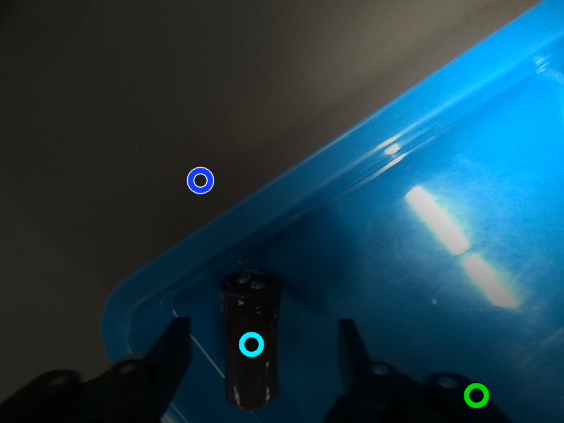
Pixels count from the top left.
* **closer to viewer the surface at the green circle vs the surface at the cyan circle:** The surface at the green circle
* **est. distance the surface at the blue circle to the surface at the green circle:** 14 cm
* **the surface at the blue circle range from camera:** 17 cm
